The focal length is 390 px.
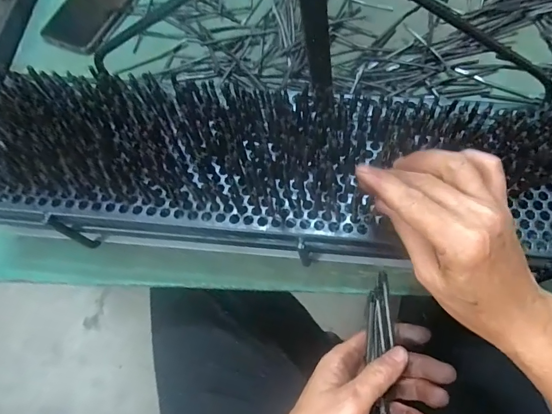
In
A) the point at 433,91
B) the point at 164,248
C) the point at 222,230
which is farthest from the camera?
the point at 433,91

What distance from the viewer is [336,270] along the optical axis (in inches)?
14.98

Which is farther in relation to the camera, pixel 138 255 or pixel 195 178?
pixel 138 255

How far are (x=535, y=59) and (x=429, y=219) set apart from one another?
14.69 inches

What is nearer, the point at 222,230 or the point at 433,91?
the point at 222,230

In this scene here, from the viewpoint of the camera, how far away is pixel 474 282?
0.204 m

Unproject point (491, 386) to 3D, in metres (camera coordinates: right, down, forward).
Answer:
(0.222, 0.185, 0.370)

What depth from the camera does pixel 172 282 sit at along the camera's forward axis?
0.400m

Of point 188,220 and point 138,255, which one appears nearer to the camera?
point 188,220

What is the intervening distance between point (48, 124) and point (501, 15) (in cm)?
51.7

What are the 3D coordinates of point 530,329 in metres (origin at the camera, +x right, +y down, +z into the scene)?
(0.148, 0.072, 0.207)

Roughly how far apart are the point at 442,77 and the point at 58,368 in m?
1.079

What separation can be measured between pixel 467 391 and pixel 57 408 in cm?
96.7

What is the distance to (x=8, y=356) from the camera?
105.4cm

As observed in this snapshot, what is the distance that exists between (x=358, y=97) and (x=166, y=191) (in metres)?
0.234

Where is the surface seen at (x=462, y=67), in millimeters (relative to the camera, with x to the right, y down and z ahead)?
(227, -170, 447)

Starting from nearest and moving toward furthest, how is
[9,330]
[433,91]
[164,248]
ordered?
[164,248]
[433,91]
[9,330]

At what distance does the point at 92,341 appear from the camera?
1046 millimetres

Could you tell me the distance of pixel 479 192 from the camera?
220 millimetres

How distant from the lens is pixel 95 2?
0.590 metres

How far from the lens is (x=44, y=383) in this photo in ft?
3.376

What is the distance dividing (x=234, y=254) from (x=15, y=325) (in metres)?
0.928

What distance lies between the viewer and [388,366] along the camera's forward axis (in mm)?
267
